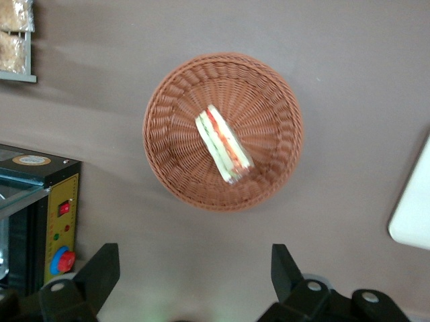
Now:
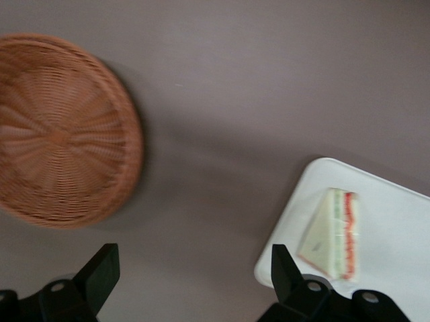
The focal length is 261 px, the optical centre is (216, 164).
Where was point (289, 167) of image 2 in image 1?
[414, 134]
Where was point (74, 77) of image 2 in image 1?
[235, 84]
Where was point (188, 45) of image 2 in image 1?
[326, 45]
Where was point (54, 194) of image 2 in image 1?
[215, 185]
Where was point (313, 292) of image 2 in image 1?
on the gripper
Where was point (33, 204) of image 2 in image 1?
[203, 194]
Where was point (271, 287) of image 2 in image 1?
[403, 243]
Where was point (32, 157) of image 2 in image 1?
[198, 156]
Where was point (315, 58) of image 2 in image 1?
out of view
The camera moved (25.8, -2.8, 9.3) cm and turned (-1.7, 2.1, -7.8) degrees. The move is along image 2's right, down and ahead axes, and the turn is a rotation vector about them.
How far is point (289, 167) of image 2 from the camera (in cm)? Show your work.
In image 1: (414, 134)
Lens distortion: small
Corrected for the turn = (414, 134) rotated by (1.7, -2.1, 7.8) degrees = (402, 153)
Parallax in x = 402 − 289 = 113 px
Pixels from centre = 402 − 216 = 186 px
Depth = (focal length × move right − pixels from centre × move ahead) ÷ parallax = (261 × 25.8 − 186 × 9.3) ÷ 113 = (6733.8 − 1729.8) ÷ 113 = 5004 ÷ 113 = 44.3 cm
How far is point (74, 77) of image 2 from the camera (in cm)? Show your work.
In image 1: (235, 84)
Lens distortion: small
Corrected for the turn = (235, 84) rotated by (1.7, -2.1, 7.8) degrees = (237, 78)
Parallax in x = 237 − 74 = 163 px
Pixels from centre = 237 − 216 = 21 px
Depth = (focal length × move right − pixels from centre × move ahead) ÷ parallax = (261 × 25.8 − 21 × 9.3) ÷ 163 = (6733.8 − 195.3) ÷ 163 = 6538.5 ÷ 163 = 40.1 cm
